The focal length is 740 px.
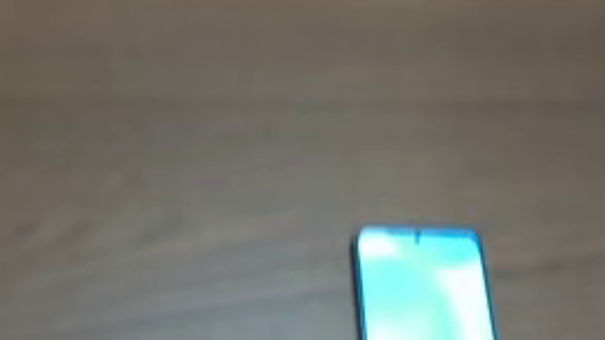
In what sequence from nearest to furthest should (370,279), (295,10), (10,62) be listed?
1. (370,279)
2. (10,62)
3. (295,10)

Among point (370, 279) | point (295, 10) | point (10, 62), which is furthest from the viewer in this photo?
point (295, 10)

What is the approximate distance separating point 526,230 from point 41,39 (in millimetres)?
331

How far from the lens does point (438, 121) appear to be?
0.510m

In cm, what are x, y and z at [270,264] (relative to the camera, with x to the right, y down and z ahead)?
(-2.0, 5.6, 43.7)

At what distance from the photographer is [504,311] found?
455 millimetres

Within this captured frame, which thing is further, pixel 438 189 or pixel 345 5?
pixel 345 5

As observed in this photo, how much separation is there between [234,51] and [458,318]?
222 millimetres

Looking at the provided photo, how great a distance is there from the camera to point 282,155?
473 mm

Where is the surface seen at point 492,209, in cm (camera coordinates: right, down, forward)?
(11.4, 2.6, 48.7)

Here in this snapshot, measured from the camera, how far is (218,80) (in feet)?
1.610

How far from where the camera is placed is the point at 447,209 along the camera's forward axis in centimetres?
48.0

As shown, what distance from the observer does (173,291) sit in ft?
1.363

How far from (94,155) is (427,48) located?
239 mm

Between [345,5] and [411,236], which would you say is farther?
[345,5]

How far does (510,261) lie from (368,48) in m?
0.168

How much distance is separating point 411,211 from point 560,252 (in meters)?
0.092

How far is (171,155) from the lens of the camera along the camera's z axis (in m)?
0.457

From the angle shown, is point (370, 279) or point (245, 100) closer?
point (370, 279)

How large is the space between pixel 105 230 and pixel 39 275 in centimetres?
4.7

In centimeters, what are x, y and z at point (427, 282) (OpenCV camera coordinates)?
(6.9, 6.5, 44.3)

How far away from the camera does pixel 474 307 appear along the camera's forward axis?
441 mm

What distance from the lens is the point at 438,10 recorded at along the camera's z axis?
0.555 meters
